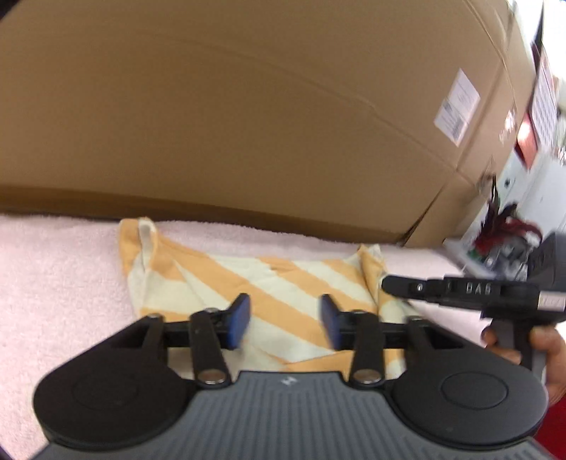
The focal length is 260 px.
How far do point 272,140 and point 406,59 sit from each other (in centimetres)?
15.6

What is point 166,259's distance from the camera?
0.157 meters

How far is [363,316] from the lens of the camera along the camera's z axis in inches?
3.88

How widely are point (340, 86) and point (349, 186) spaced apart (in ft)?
0.373

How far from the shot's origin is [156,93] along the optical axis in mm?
150

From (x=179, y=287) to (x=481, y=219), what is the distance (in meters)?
0.664

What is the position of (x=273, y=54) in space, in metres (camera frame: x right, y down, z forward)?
(-0.013, -0.133, 0.161)

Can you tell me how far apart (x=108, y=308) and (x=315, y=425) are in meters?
0.137

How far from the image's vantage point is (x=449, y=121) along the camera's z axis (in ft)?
0.865

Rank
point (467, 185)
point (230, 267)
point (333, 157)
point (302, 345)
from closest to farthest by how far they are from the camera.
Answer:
1. point (302, 345)
2. point (230, 267)
3. point (333, 157)
4. point (467, 185)

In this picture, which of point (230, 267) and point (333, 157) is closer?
point (230, 267)

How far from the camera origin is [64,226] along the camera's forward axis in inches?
5.92

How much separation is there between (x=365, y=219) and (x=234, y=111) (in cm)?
21.8

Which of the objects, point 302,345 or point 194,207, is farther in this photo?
point 194,207

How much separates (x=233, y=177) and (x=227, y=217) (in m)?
0.045

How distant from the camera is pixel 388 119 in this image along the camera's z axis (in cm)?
23.4

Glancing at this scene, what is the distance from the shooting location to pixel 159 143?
0.176 m

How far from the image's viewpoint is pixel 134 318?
0.127 meters

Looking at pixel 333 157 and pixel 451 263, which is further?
pixel 451 263

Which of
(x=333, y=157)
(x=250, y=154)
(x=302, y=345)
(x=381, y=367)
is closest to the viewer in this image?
(x=381, y=367)

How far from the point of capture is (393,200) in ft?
1.062

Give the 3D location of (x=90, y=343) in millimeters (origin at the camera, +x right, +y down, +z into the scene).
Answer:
(-106, 57, 101)

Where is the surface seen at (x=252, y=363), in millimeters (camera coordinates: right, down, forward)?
(-20, 67, 126)
